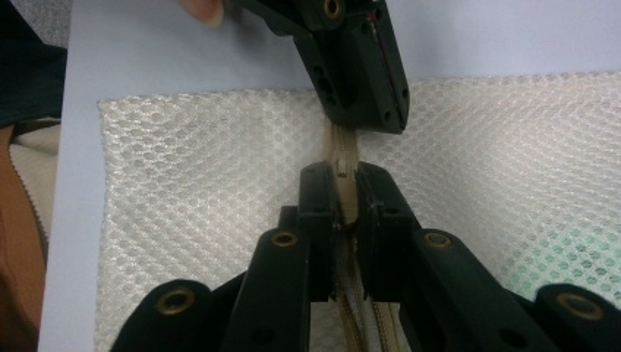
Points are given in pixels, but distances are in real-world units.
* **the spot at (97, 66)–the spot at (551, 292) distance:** 6 in
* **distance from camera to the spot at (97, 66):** 5 in
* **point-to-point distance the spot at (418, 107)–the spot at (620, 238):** 3 in
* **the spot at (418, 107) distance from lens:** 5 in
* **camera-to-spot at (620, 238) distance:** 5 in
